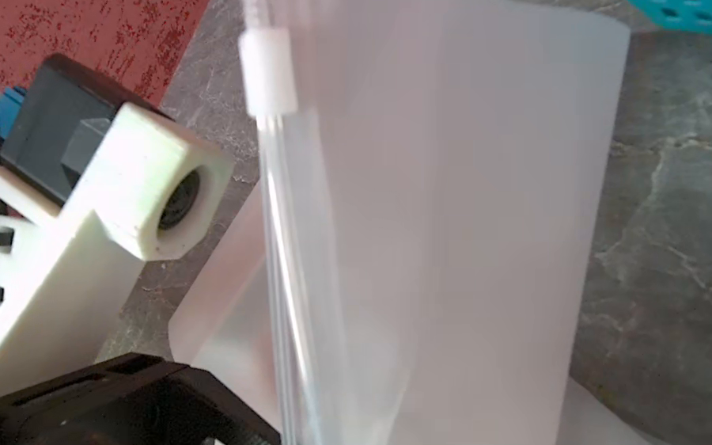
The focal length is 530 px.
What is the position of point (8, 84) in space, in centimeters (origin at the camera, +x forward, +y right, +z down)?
(49.7, -32.4, -11.8)

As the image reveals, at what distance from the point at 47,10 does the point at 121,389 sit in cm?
47.5

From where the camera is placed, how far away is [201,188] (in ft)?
0.491

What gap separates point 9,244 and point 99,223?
0.040 meters

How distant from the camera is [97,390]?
0.471ft

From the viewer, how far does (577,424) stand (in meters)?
0.171

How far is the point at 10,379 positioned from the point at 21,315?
0.021 meters

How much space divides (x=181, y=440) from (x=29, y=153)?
90 millimetres

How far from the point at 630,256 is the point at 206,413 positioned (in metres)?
0.148

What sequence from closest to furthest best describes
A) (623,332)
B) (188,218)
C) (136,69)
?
(188,218) < (623,332) < (136,69)

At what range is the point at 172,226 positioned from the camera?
0.146 meters

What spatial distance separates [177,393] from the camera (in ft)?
0.537

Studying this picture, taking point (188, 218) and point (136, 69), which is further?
point (136, 69)

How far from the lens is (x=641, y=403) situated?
16.4 centimetres

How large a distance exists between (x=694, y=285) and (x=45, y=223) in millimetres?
189

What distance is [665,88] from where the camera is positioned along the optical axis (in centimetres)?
19.9

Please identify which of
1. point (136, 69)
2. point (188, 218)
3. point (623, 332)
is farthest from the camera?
point (136, 69)

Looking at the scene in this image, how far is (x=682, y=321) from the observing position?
166 mm

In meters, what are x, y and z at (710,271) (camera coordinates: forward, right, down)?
(0.167, 0.108, 0.015)

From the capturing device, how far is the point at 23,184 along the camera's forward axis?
136 millimetres

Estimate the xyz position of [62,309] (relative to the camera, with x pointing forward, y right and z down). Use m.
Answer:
(0.138, -0.079, 0.022)
